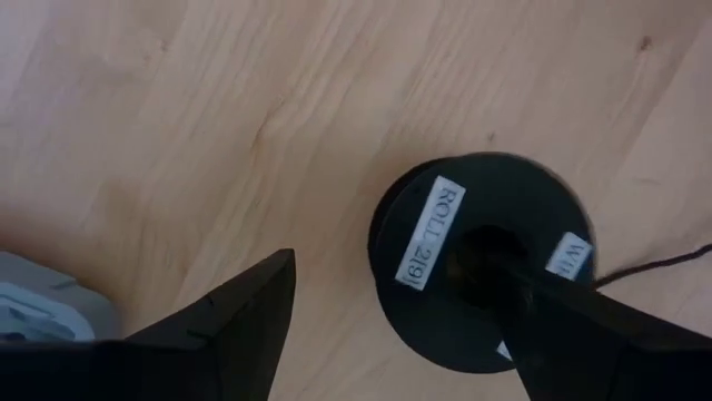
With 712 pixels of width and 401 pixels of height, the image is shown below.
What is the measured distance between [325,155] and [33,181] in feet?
0.363

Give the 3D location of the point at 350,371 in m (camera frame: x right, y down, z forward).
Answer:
(-0.003, 0.067, 0.144)

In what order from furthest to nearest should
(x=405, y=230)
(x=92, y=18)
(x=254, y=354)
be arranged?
(x=92, y=18) → (x=405, y=230) → (x=254, y=354)

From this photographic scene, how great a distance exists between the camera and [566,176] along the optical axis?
0.140 meters

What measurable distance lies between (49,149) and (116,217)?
3.5cm

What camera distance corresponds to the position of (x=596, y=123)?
0.456ft

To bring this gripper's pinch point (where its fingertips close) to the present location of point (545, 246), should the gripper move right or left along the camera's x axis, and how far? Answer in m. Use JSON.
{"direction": "right", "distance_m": 0.046}

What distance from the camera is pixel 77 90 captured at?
13.3 centimetres

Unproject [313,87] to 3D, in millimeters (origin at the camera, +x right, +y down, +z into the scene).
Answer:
(-17, -44, 135)

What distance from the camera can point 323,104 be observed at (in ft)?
0.444

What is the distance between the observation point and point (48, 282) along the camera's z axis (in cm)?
12.1

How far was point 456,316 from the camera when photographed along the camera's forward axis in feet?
0.357

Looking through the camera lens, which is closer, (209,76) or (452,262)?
(452,262)

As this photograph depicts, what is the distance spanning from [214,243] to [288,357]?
2.11 inches

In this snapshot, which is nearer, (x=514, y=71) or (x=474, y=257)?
(x=474, y=257)

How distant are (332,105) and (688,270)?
0.158 meters

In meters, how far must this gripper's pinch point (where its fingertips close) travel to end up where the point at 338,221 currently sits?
0.037

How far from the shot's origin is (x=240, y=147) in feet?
0.446

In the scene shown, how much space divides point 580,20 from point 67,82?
0.636 ft

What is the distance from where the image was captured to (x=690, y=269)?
0.145m

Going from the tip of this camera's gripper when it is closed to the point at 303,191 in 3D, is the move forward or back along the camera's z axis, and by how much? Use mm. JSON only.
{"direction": "forward", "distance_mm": 28}

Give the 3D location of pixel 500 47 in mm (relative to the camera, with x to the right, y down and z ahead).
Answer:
(54, -59, 136)

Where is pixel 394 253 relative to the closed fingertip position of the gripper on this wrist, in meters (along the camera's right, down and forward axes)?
(0.000, -0.005, -0.004)

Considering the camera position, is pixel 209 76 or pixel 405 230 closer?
pixel 405 230

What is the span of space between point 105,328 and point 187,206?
0.161 feet

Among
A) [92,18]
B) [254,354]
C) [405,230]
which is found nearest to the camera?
[254,354]

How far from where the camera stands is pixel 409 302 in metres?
0.107
